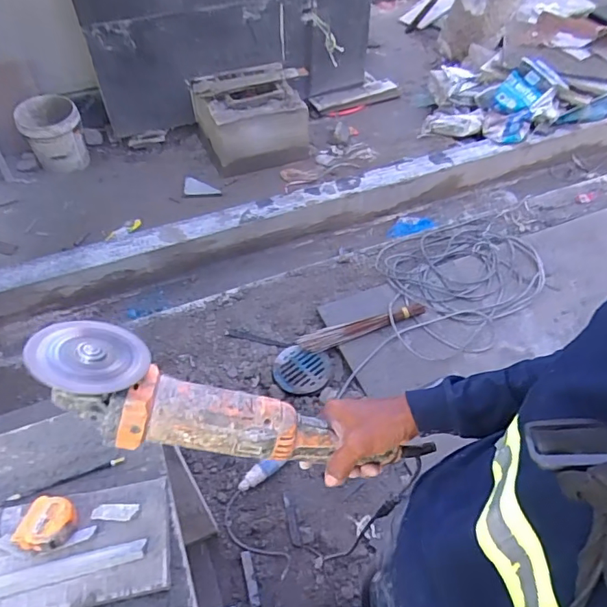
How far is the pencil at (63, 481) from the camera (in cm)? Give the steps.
Edge pixels: (2, 503), (125, 459)
Real span across the line of sight ≈ 17.6 cm
Span in pixels = √((125 - 2)² + (503 - 459)²) = 131 px
Focal length ≈ 480 px
Distance = focal length · real span / span in pixels = 480 · 17.6 / 131 = 64.5 cm
